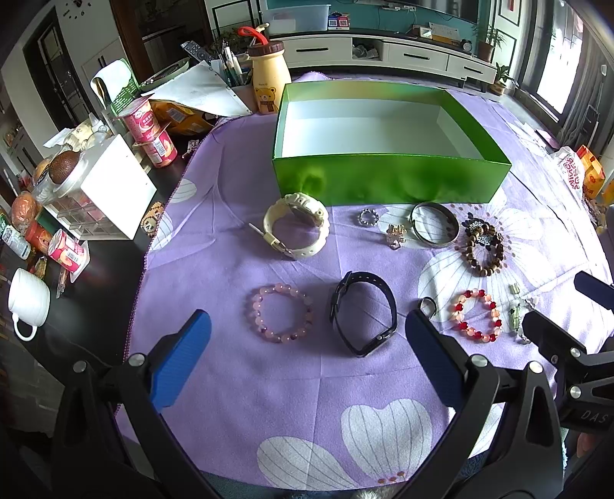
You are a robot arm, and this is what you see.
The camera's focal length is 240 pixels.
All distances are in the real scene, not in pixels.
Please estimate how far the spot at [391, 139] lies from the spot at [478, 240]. 7.7 inches
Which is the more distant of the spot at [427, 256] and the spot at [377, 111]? The spot at [377, 111], it's more distant.
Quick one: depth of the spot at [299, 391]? Around 6.6 inches.
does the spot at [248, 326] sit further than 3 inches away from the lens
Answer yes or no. yes
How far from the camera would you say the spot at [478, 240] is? Estimated at 8.8 inches.
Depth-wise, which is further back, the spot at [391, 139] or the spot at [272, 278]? The spot at [391, 139].
